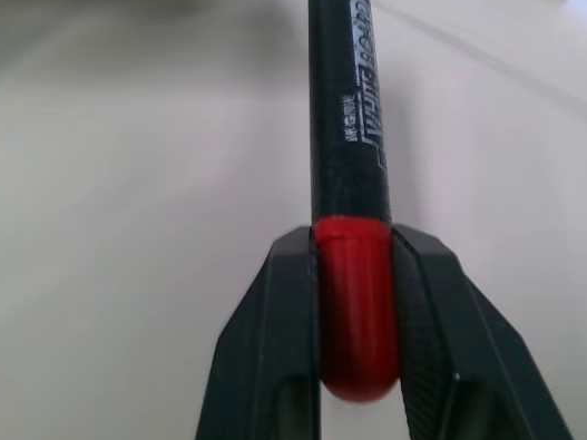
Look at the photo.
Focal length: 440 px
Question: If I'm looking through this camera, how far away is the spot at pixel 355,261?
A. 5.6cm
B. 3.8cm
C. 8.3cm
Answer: C. 8.3cm

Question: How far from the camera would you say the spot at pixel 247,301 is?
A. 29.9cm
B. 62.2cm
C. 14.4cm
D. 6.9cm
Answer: D. 6.9cm

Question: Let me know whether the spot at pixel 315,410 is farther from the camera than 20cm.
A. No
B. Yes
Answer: A. No

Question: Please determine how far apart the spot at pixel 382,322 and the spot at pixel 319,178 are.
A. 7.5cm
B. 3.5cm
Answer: B. 3.5cm

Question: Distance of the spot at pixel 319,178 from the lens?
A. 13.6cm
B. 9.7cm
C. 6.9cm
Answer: B. 9.7cm

